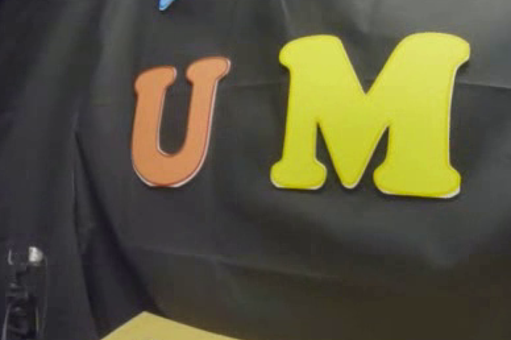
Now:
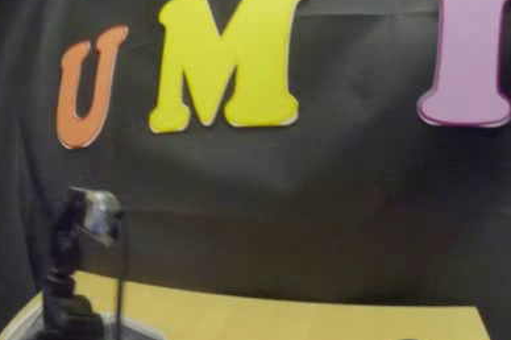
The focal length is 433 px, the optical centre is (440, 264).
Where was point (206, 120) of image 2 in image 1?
[348, 182]
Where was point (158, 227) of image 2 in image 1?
[274, 286]
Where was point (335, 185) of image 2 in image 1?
[484, 257]
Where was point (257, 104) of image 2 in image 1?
[414, 174]
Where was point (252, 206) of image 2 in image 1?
[395, 273]
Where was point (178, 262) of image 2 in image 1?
[303, 324]
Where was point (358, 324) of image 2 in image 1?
out of view
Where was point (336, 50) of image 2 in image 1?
[497, 125]
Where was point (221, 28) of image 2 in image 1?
[366, 84]
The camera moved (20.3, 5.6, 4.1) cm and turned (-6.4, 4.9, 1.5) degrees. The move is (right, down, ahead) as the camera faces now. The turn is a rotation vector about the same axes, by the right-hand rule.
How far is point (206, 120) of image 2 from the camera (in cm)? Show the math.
In image 1: (348, 182)
Lens distortion: too large to triangulate
Depth by eye ~ 69.0 cm
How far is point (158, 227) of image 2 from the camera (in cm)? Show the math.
In image 1: (274, 286)
Lens distortion: too large to triangulate
Depth by eye ~ 76.4 cm
